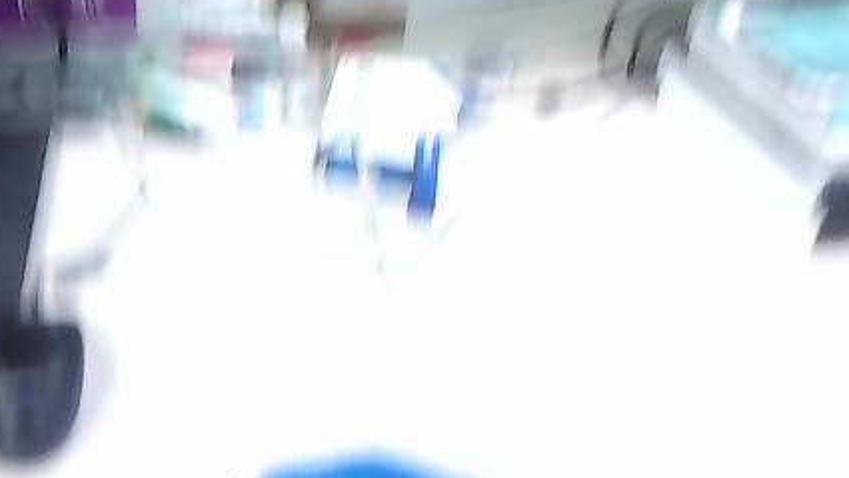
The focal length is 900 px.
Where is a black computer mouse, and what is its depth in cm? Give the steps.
Location: (26, 363)
Opposite edges: (7, 457), (38, 319)
Size in pixels = √((38 − 7)² + (457 − 319)²) = 141 px
Physical size ≈ 7.9 cm
Depth = focal length × physical size / size in pixels = 900 × 7.9 / 141 = 50.4 cm
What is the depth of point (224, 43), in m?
0.788
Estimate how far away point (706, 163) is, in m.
0.763
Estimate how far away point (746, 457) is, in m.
0.516
